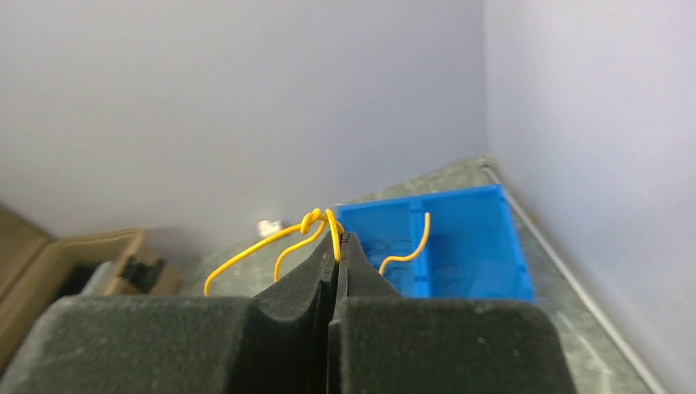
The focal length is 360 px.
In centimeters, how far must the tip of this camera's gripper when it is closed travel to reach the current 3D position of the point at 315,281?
6.0

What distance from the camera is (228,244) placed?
0.879 metres

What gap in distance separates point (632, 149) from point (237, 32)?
574mm

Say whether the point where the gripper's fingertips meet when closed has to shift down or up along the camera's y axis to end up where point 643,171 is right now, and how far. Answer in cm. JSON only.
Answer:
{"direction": "up", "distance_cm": 4.5}

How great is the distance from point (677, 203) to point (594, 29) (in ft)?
0.677

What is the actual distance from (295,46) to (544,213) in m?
0.544

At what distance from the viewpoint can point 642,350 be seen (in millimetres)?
509

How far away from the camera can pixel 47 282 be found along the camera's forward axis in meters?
0.727

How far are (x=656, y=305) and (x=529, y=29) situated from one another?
0.410 metres

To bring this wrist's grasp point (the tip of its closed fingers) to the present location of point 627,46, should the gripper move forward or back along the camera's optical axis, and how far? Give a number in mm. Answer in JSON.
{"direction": "forward", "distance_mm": 210}

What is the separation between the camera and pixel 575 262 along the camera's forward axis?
0.617 metres

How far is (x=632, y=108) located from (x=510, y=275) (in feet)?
1.024

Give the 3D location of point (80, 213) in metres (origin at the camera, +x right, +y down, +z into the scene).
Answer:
(-0.581, 0.039, 0.748)

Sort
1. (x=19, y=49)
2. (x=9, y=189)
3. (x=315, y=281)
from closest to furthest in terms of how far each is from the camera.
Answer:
(x=315, y=281), (x=19, y=49), (x=9, y=189)

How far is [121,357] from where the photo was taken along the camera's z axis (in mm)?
30

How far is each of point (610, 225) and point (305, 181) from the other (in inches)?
22.13

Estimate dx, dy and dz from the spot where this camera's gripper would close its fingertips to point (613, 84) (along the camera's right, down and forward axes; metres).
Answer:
(0.295, -0.143, 0.244)

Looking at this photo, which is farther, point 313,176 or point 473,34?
point 313,176

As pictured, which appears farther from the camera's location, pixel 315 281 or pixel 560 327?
pixel 560 327

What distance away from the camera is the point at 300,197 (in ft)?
2.708

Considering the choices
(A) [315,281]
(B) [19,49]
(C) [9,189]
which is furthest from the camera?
(C) [9,189]

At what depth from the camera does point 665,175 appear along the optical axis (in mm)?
370

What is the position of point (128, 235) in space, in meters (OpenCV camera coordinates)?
(-0.467, 0.084, 0.729)

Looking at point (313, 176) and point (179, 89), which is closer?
point (179, 89)

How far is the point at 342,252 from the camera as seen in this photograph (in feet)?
0.375

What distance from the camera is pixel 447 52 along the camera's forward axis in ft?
2.163

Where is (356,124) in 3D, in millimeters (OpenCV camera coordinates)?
(4, -144, 726)
